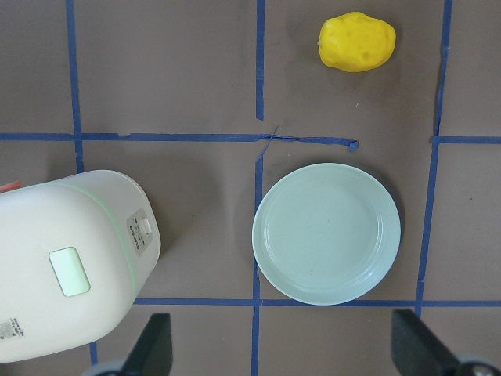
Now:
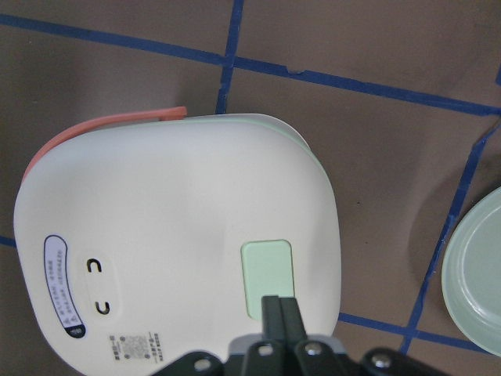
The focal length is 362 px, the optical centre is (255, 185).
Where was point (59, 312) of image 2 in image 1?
out of view
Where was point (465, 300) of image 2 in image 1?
[280, 269]
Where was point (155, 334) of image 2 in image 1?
[14, 318]
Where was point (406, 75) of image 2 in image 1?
[198, 124]
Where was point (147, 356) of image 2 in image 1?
[13, 334]
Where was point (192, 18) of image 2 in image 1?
[46, 113]
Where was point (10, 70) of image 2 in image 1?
out of view
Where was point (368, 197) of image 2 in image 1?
[197, 211]
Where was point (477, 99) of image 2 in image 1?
[248, 131]
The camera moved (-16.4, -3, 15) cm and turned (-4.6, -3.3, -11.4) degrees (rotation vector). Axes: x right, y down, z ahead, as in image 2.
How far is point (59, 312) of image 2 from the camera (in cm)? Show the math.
Same point in image 1: out of view, so can't triangulate
Estimated depth ≈ 20.2 cm
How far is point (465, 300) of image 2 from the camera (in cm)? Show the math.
Same point in image 1: (280, 269)
Lens distortion: small
Without the rotation = (280, 269) rotated by (4.6, 3.3, 11.4) degrees = (286, 245)
Disparity in x = 286 - 465 = -179 px
Pixels from centre = 286 - 255 = 31 px
Depth = (focal length * move right - pixels from centre * move ahead) / disparity = (362 * (-16.4) - 31 * 15) / (-179) = (-5936.8 - 465) / (-179) = -6401.8 / (-179) = 35.8 cm
